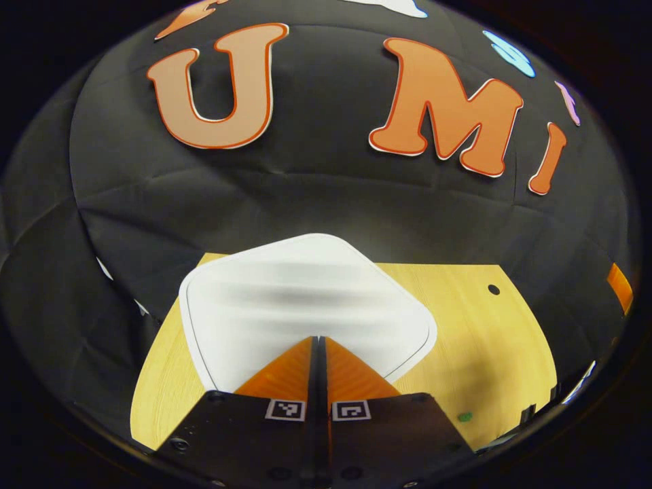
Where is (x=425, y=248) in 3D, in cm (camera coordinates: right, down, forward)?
(31.3, 1.4, 63.4)

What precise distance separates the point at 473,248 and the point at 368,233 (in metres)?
0.409

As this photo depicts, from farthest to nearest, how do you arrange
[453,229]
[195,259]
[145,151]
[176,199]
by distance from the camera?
[195,259] → [453,229] → [176,199] → [145,151]

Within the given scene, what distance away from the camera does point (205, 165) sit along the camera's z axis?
41.3 cm

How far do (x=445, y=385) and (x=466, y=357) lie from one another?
0.114 metres

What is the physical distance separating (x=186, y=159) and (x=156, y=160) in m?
0.087

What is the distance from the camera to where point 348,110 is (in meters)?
0.332

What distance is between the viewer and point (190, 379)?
1.127 feet

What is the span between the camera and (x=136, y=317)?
0.601 metres

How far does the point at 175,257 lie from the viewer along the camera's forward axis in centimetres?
62.2

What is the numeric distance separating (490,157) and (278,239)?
2.034 feet

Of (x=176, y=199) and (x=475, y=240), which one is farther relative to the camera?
(x=475, y=240)

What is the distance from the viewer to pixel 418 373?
15.71 inches

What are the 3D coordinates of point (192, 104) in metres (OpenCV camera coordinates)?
(-0.261, -0.324, 0.285)

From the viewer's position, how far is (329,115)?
339mm

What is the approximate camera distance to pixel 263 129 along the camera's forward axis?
348mm

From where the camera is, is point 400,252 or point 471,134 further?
point 400,252
